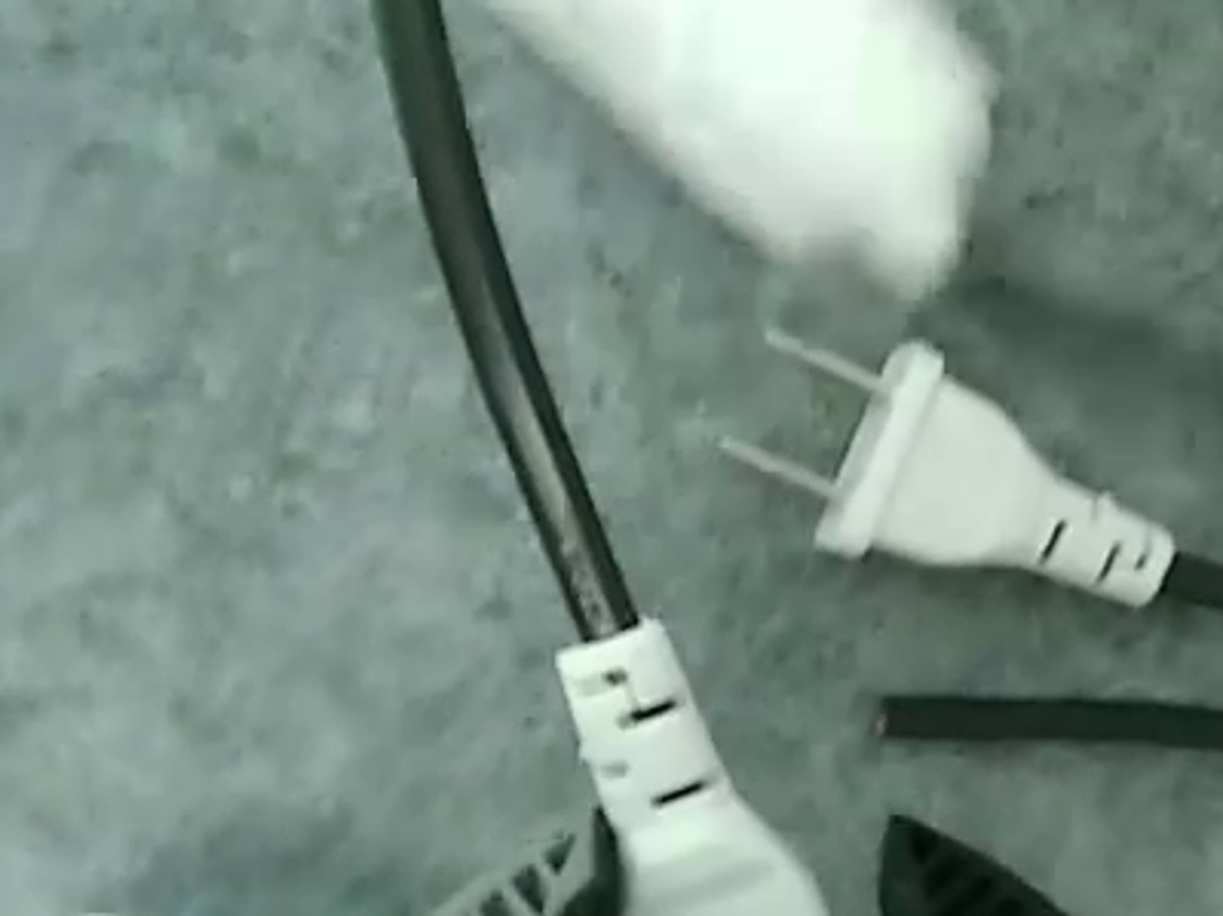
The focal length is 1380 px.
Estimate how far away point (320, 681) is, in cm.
15.3
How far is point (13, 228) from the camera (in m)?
0.142
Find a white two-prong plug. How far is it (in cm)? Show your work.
Pixel: (942, 488)
Opposite edges: (937, 566), (967, 391)
Span in pixels = sqrt((967 - 937)^2 + (566 - 391)^2) = 178 px
Actual span: about 2.0 cm
Distance from the camera = focal length * actual span / span in pixels = 1380 * 2.0 / 178 = 15.5 cm
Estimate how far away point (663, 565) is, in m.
0.159
